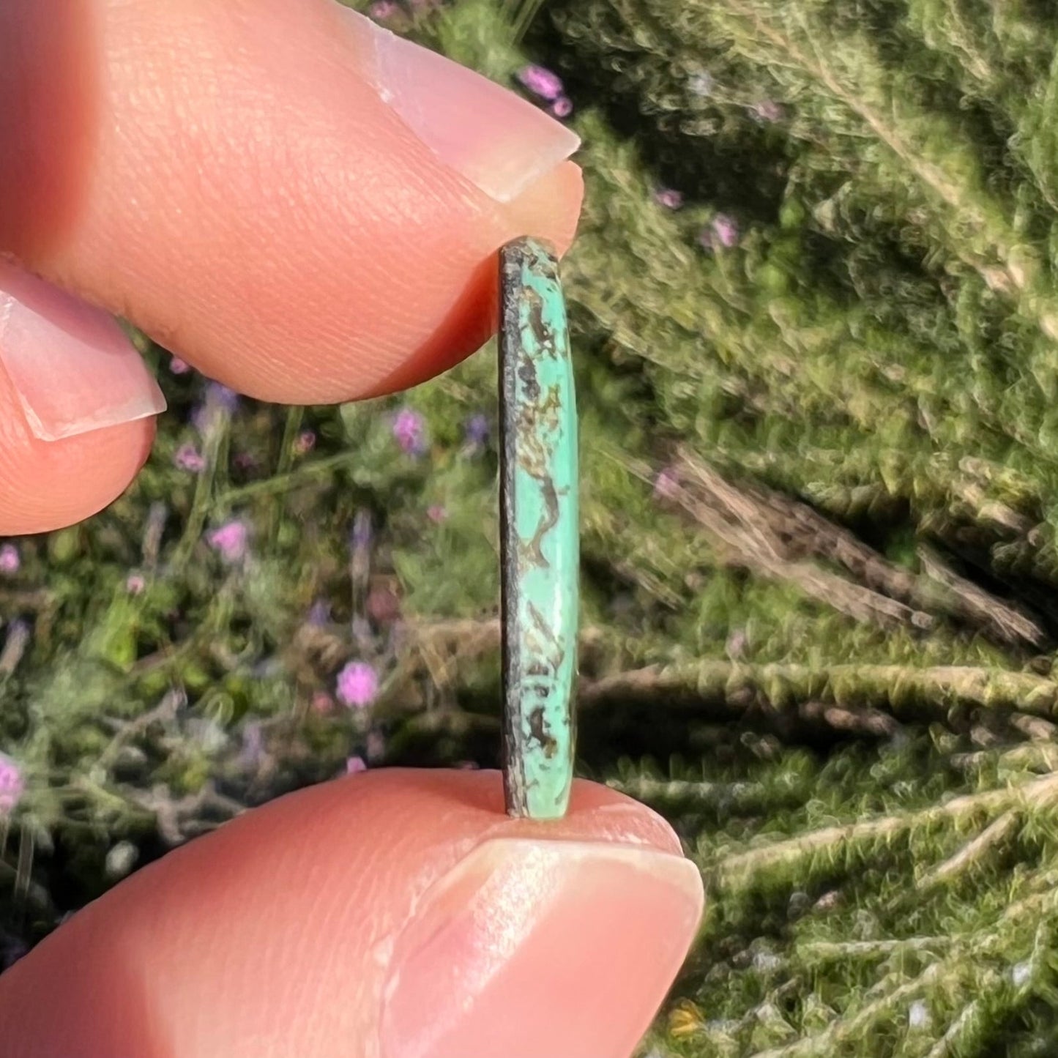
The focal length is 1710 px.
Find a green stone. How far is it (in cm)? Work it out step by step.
Position in the image: (537, 534)
Opposite edges: (529, 238), (542, 818)
Span in the image = sqrt((542 - 529)^2 + (818 - 238)^2) = 580 px
Physical span: about 2.5 cm
Depth = focal length * physical span / span in the image = 1710 * 2.5 / 580 = 7.4 cm
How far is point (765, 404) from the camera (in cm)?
10.9
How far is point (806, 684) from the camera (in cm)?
10.6
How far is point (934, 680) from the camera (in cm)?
10.3
